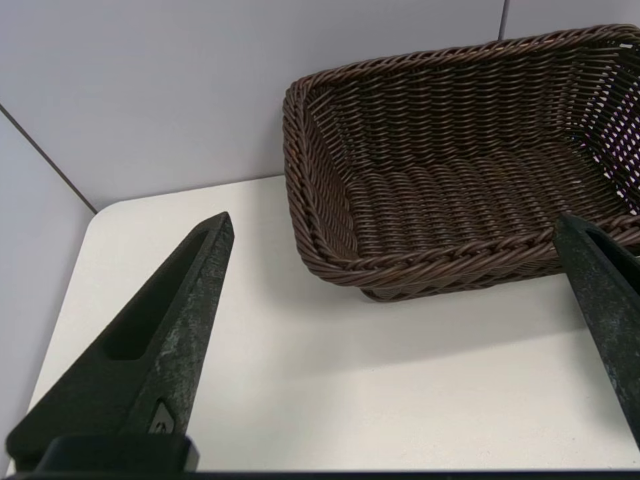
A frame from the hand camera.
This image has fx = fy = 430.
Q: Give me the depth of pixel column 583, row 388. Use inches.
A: I'd estimate 10.6 in.
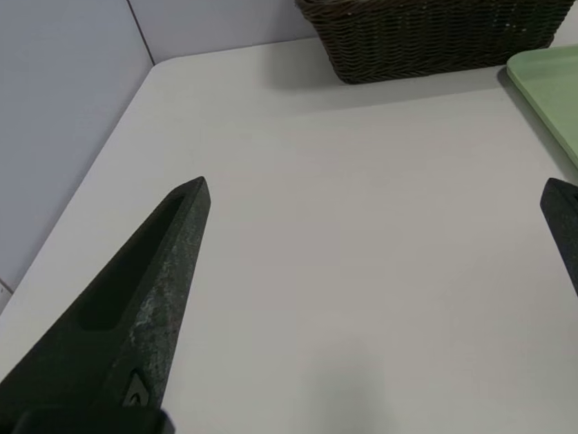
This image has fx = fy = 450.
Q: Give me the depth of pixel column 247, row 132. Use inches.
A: I'd estimate 17.6 in.
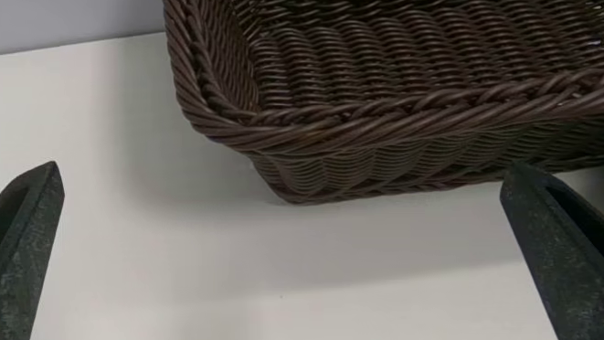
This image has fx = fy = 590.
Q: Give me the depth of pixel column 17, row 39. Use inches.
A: I'd estimate 15.5 in.
